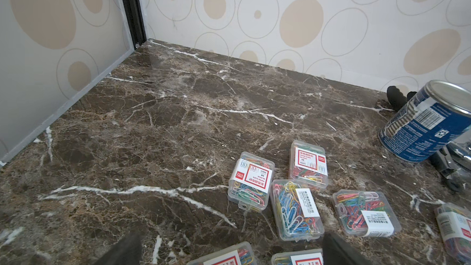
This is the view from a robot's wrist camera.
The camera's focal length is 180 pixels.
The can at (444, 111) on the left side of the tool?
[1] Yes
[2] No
[2] No

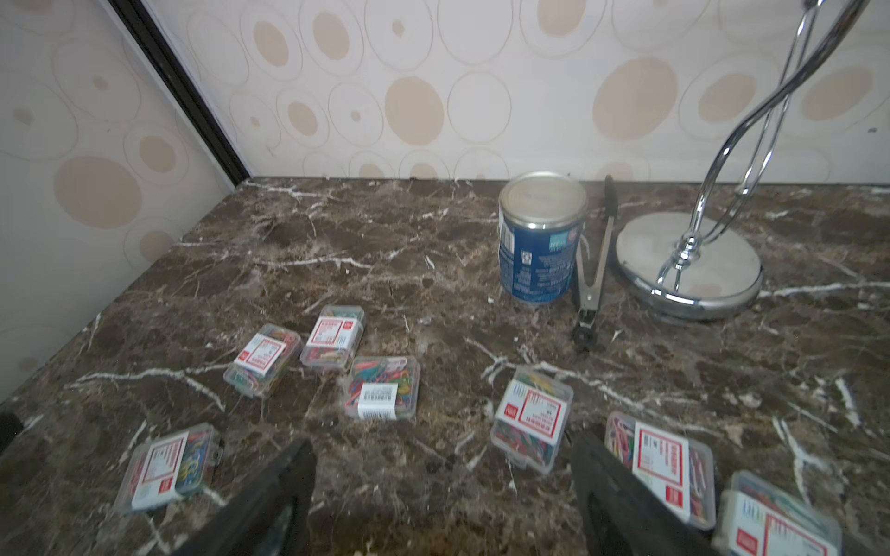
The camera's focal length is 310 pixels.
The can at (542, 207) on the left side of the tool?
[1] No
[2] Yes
[1] No

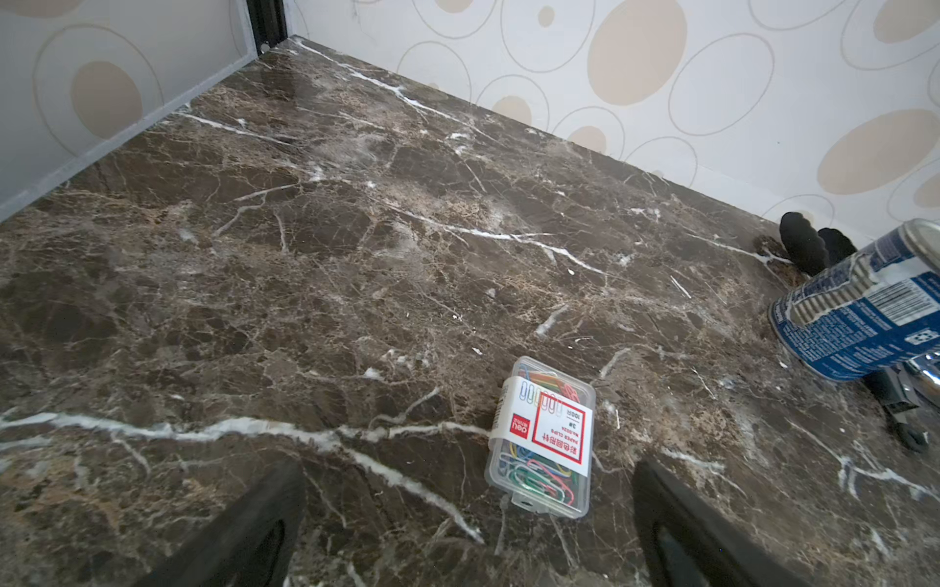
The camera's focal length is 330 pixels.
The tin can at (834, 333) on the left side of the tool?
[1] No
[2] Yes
[1] No

